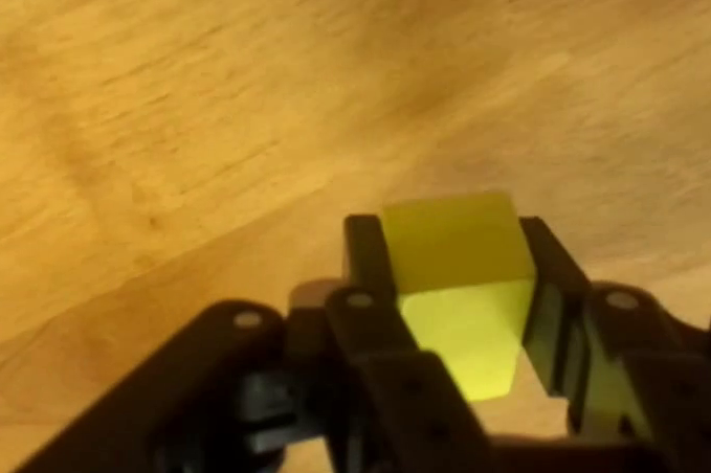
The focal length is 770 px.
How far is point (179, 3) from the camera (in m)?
0.181
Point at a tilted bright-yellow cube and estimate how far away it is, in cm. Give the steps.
Pixel: (469, 325)
Opposite edges: (447, 195), (489, 398)
Size in pixels = sqrt((489 - 447)**2 + (398 - 195)**2) = 207 px
Real size ~ 4.3 cm
Distance = focal length * real size / size in pixels = 770 * 4.3 / 207 = 16.0 cm
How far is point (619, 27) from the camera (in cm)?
17.6
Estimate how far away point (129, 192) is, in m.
0.216
